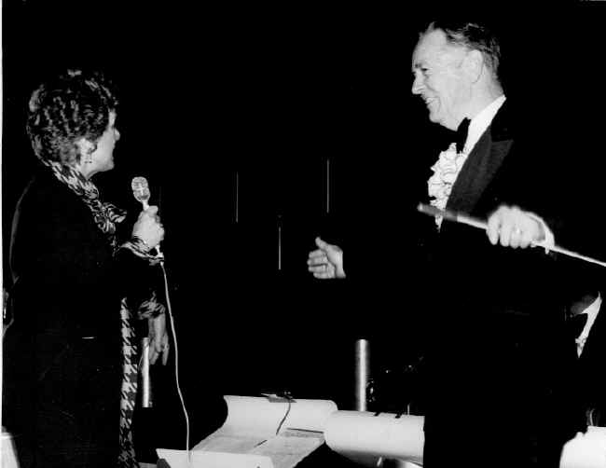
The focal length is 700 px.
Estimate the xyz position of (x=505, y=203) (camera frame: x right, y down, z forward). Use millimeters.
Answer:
(424, -63, 1457)

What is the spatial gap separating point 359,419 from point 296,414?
31 cm

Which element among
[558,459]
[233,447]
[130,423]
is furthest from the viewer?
[233,447]

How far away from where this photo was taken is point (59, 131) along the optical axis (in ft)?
5.62

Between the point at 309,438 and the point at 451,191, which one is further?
the point at 309,438

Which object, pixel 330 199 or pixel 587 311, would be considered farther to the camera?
pixel 330 199

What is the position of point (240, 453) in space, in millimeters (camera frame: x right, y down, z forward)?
(-190, 664, 2105)

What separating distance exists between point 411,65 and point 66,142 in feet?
3.26

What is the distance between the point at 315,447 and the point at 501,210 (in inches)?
45.1

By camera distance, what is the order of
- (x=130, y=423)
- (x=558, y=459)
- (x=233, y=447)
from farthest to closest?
(x=233, y=447) → (x=130, y=423) → (x=558, y=459)

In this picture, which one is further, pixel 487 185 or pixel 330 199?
pixel 330 199

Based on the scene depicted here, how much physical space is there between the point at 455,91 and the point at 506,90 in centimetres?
12

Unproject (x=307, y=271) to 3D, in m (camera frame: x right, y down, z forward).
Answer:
(0.01, 0.13, 2.45)

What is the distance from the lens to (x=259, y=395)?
2498 mm

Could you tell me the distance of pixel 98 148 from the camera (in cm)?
176

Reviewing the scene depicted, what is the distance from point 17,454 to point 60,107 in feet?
2.79

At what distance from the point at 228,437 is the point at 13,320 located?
948mm

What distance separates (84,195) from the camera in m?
1.65

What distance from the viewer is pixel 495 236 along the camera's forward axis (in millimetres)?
1369

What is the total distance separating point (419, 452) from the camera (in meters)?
2.02

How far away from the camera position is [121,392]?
167 cm

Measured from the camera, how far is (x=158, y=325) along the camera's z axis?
2148 mm

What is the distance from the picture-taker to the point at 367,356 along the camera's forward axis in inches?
93.3
